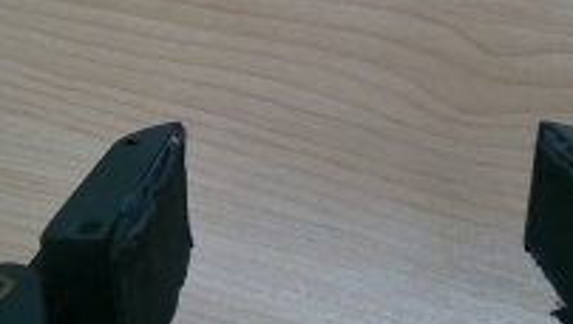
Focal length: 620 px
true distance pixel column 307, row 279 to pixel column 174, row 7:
0.127 m.
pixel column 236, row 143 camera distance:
0.189 m.
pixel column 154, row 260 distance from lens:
0.082 m.
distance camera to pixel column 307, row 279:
0.158 m.
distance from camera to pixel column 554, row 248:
0.091 m.
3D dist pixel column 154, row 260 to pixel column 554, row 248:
0.058 m.
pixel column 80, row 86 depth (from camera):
0.218 m.
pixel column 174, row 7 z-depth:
0.234 m.
